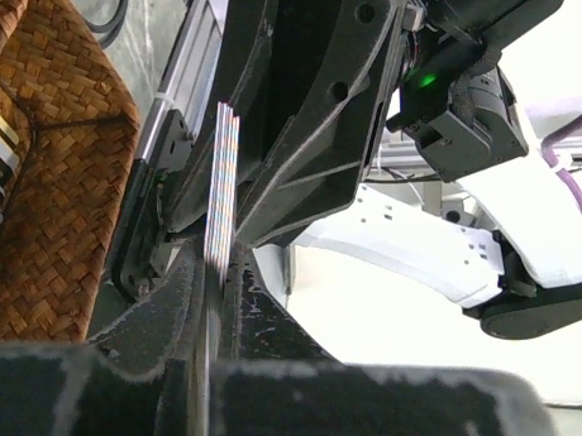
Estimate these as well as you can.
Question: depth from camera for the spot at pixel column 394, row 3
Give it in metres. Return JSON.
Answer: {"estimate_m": 0.217}

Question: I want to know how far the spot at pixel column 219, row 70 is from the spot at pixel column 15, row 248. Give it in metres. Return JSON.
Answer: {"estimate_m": 0.154}

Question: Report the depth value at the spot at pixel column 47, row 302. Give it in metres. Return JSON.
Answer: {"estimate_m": 0.267}

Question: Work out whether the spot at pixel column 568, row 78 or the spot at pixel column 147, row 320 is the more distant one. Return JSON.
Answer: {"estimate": "spot at pixel column 568, row 78"}

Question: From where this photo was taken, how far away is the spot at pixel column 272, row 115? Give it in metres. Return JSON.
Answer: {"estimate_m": 0.255}

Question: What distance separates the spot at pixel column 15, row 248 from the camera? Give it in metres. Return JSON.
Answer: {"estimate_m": 0.289}

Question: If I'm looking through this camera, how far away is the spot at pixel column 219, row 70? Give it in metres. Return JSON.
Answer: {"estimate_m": 0.239}

